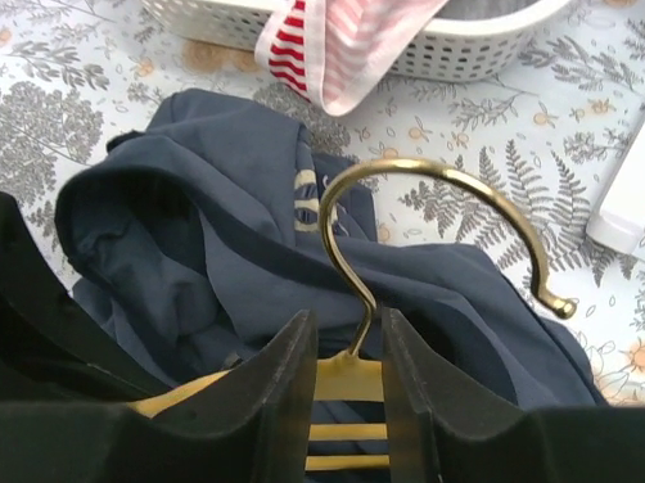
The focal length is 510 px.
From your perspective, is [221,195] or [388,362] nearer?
[388,362]

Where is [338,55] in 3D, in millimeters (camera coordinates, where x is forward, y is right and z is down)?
(290, 9, -106)

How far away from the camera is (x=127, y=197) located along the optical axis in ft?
0.937

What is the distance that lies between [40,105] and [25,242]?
35.1 cm

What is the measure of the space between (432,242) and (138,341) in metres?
0.192

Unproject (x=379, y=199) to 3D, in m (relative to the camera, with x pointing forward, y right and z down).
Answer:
(0.353, 0.040, -0.029)

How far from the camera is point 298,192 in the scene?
28.1cm

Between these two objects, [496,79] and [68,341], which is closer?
[68,341]

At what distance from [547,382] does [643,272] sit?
0.126 m

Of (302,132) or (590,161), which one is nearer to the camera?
(302,132)

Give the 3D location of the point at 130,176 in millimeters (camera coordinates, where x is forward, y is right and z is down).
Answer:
(282, -104, -35)

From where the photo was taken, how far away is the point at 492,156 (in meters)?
0.348

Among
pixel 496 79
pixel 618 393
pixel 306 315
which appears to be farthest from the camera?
pixel 496 79

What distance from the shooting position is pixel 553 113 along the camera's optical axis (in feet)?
1.145

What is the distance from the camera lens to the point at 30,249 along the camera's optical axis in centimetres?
14.0

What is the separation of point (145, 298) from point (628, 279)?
0.293 m

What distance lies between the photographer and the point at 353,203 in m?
0.321

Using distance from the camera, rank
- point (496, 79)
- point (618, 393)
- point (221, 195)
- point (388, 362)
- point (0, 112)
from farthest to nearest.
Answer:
1. point (0, 112)
2. point (496, 79)
3. point (618, 393)
4. point (221, 195)
5. point (388, 362)

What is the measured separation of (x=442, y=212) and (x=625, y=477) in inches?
12.62

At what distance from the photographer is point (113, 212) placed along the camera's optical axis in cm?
28.2

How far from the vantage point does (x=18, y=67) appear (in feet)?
1.473

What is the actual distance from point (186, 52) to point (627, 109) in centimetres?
33.9

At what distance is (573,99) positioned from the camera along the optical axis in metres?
0.349
